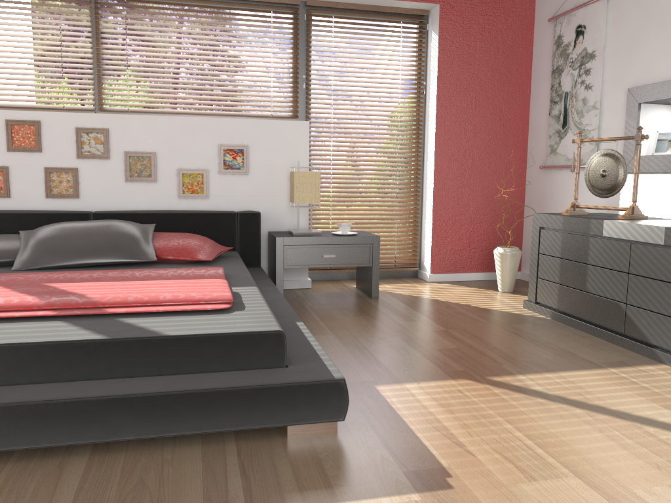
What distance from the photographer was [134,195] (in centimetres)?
390

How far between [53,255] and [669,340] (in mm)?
3018

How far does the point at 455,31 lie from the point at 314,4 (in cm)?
108

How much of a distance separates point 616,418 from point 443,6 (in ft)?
11.1

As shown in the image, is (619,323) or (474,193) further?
(474,193)

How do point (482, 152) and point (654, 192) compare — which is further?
point (482, 152)

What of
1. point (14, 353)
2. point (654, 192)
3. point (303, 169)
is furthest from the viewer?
point (303, 169)

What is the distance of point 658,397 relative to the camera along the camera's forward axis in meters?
2.19

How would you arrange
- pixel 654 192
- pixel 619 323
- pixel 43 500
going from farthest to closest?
pixel 654 192, pixel 619 323, pixel 43 500

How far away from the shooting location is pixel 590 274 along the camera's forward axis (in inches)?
122

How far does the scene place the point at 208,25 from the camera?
420 cm

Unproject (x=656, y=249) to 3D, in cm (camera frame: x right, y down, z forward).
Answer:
(146, -1, 265)

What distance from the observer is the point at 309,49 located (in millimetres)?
4328

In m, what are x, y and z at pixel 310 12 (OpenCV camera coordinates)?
(-0.19, -1.78, 4.34)

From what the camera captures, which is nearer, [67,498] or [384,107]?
[67,498]

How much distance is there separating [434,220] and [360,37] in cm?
152

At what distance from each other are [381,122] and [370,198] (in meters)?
0.60

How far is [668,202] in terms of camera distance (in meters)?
3.29

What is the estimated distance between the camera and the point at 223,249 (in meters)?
3.54

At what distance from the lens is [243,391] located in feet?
5.66

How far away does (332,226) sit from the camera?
4.54 metres

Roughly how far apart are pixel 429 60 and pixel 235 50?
4.90ft

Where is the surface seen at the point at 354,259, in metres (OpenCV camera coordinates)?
(0.12, 0.05, 3.86)
